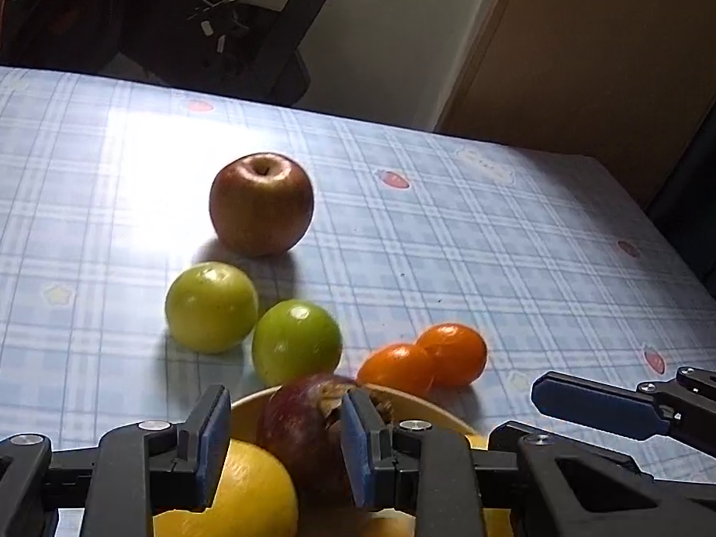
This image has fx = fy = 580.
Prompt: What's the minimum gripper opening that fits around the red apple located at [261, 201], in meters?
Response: 0.062

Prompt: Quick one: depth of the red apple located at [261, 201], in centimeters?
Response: 33.0

